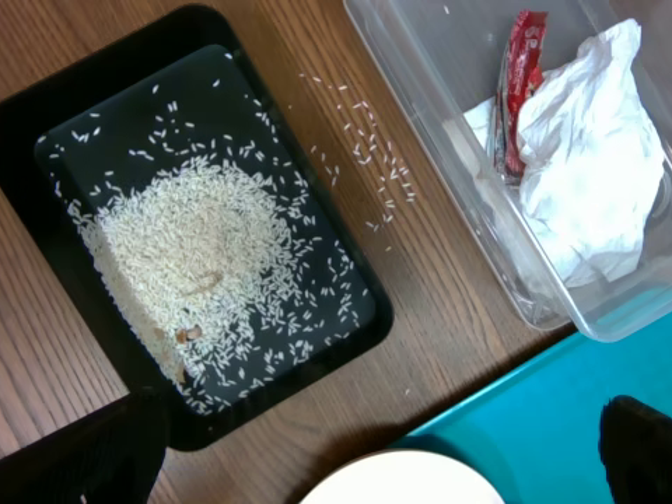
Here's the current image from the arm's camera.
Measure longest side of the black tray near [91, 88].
28.7 cm.
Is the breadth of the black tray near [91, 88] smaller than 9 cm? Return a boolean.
False
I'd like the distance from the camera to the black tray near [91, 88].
33.0 cm.
